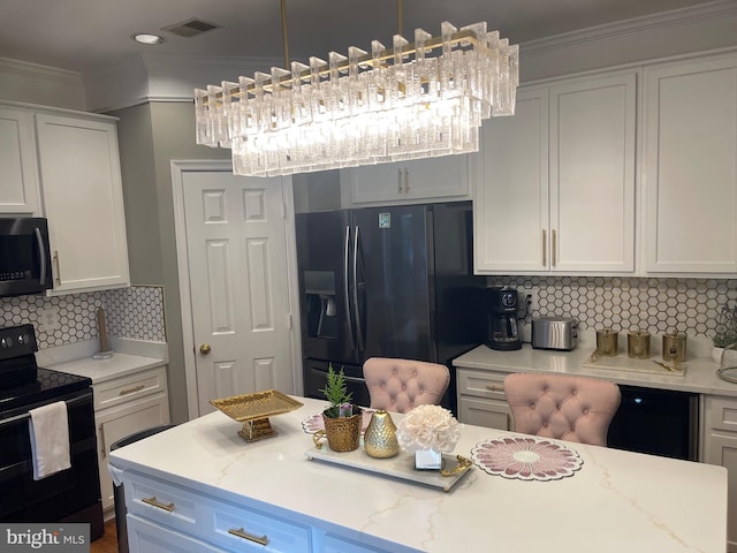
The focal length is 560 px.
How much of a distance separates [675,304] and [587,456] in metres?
1.57

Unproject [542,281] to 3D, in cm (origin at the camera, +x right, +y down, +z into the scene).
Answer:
(106, 3, 338)

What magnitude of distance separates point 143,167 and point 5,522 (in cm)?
197

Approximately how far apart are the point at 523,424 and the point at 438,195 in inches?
60.9

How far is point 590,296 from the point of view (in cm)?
323

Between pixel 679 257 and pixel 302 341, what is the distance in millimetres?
2131

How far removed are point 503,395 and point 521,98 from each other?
5.21ft

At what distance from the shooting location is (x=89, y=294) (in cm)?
363

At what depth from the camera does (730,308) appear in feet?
9.36

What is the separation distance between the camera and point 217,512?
176cm

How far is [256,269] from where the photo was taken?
3.52m

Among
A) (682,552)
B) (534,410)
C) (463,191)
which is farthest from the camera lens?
(463,191)

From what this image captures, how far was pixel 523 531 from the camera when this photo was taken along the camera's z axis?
1384mm

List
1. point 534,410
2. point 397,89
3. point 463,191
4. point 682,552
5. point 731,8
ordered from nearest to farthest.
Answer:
point 682,552 → point 397,89 → point 534,410 → point 731,8 → point 463,191

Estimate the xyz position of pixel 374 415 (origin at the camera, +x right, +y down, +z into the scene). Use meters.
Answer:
(0.02, 0.46, 1.83)

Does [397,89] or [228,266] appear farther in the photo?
[228,266]

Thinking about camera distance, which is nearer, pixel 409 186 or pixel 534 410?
pixel 534 410

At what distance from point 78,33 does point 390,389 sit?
7.54ft

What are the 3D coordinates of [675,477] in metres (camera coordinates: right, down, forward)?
(0.90, 0.59, 1.64)

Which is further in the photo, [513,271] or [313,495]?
[513,271]

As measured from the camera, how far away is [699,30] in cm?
264

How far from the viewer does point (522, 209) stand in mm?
3061

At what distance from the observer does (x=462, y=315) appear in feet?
10.6
